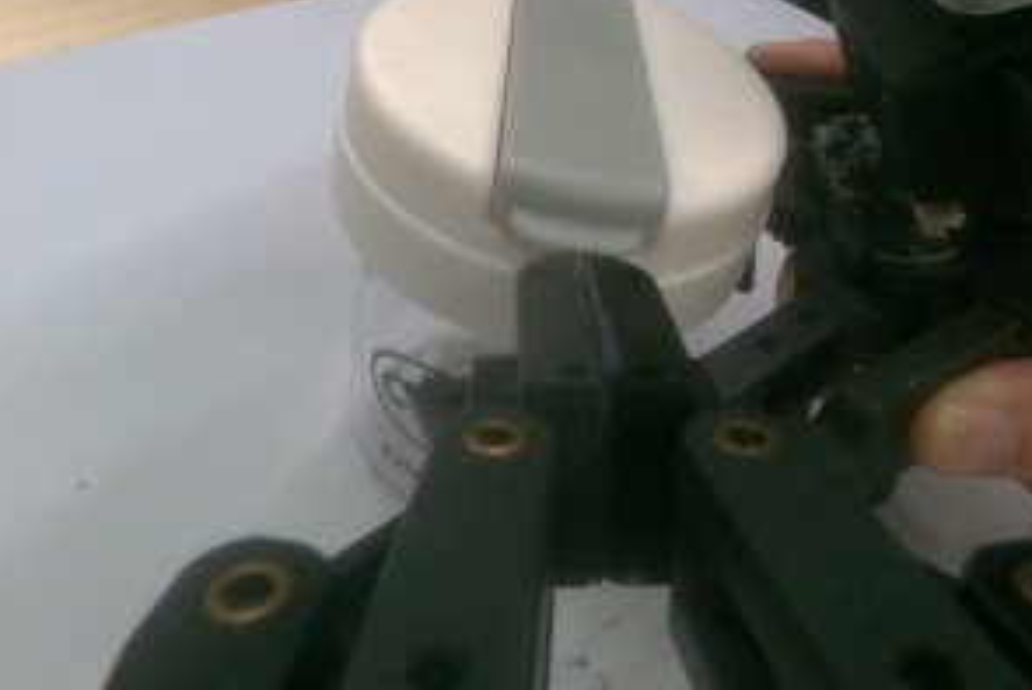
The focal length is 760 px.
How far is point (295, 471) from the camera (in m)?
0.202
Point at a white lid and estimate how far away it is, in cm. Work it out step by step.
Location: (463, 113)
Edge pixels: (339, 121), (768, 207)
Span in pixels = √((768 − 339)² + (207 − 121)²) = 438 px
Actual span ≈ 7.1 cm
Depth = focal length × actual span ÷ span in pixels = 760 × 7.1 ÷ 438 = 12.3 cm
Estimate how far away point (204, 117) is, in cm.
29.9
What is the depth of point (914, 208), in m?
0.129
